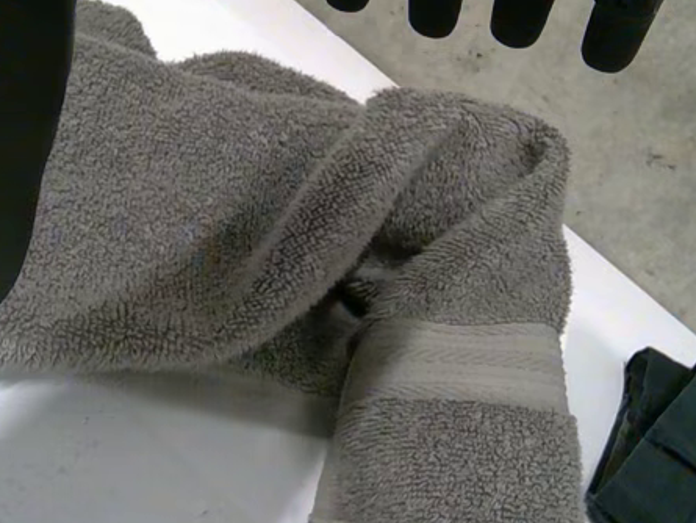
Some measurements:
Q1. Compute the depth of pixel (5, 494) in camera coordinates. Measure in cm.
A1. 16.9 cm

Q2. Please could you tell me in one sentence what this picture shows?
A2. The picture shows a close view of a bunched-up grey towel on a white surface, with some dark folded fabric at the right and black gripper parts at the edges.

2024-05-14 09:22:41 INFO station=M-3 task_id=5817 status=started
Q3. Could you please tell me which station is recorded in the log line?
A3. Station M-3.

Q4. From where this photo was taken, how far away is the point at pixel (233, 230), in cm?
A4. 24.6 cm

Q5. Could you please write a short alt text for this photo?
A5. A crumpled grey towel lies on a white surface above a concrete-looking floor.

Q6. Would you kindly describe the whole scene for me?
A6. A grey terry towel with a smooth woven band lies twisted and bunched on a white surface. Part of a dark folded fabric item is visible at the lower right, and a speckled grey floor shows beyond the edge. Black parts, likely belonging to the gripper, intrude at the left and along the top.

Q7. How much farther into the scene does pixel (638, 224) lie than pixel (449, 147), in cm?
A7. 38.1 cm

